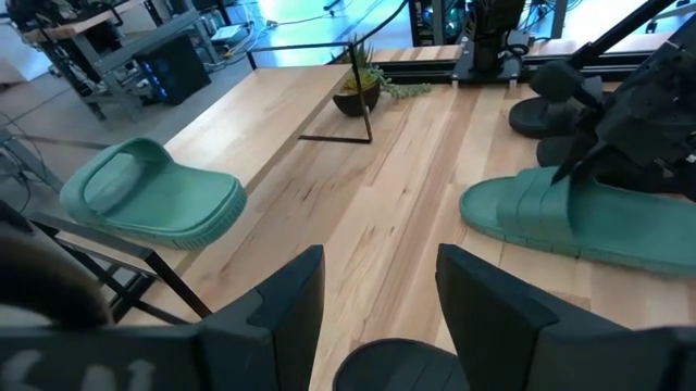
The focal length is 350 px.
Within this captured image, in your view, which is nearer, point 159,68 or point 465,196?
point 465,196

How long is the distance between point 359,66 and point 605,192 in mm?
464

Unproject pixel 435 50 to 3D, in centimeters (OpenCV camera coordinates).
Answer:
(20.8, -36.3, 85.7)

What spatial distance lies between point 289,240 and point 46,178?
2910 mm

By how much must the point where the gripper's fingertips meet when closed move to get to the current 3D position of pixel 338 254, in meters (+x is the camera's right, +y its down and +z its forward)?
(-0.026, 0.056, 0.362)

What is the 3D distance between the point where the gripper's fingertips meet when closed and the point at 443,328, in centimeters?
29.5

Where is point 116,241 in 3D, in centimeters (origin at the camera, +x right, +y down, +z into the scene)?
(-20.0, 3.7, 29.9)

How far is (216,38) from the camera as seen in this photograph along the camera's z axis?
3.791 meters

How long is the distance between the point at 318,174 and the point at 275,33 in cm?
389.6

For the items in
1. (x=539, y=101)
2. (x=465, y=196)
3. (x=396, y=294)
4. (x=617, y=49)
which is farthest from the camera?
(x=617, y=49)

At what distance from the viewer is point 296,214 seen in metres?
0.549

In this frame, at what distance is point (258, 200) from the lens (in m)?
0.596

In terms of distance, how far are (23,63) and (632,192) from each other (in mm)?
5881

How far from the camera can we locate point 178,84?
10.347 ft

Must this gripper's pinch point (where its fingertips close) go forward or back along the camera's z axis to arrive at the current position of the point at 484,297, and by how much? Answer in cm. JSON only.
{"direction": "back", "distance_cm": 3.5}

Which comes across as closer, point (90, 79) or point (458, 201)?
point (458, 201)

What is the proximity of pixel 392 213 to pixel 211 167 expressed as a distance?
24.7cm

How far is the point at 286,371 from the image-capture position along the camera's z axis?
2.47 inches

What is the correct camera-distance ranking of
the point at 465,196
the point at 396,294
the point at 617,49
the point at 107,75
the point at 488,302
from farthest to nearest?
1. the point at 107,75
2. the point at 617,49
3. the point at 465,196
4. the point at 396,294
5. the point at 488,302

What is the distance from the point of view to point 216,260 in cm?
51.6

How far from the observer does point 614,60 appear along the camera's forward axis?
2.048ft

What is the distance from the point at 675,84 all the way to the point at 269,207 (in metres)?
0.506

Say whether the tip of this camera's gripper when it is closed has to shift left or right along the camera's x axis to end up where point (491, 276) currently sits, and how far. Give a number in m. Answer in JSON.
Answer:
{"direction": "right", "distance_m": 0.022}

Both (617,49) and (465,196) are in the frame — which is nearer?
(465,196)

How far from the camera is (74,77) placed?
10.466ft

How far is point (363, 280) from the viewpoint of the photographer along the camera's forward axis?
1.421ft

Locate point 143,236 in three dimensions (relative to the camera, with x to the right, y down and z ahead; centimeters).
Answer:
(-18.7, 3.4, 31.6)
